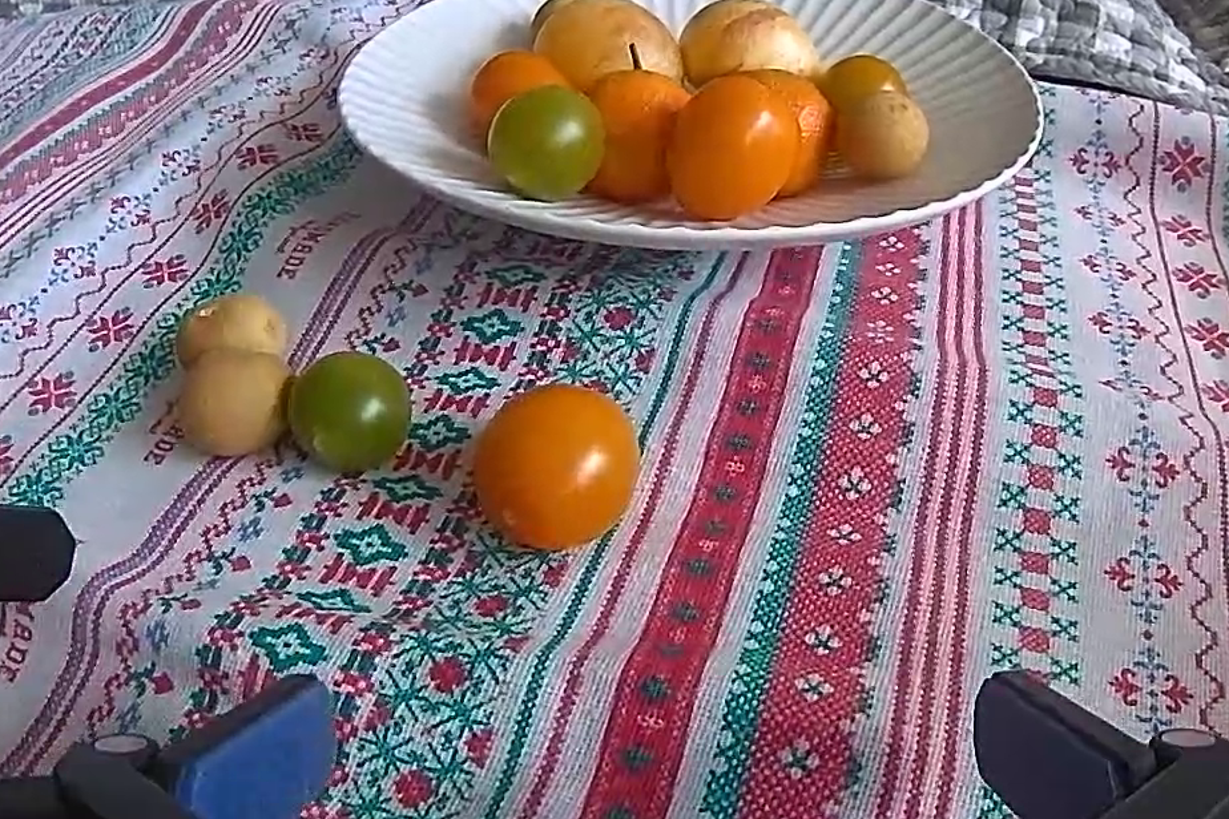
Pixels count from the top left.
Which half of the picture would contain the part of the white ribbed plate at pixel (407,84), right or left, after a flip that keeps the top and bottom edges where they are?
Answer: right
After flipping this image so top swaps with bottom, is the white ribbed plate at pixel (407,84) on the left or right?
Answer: left
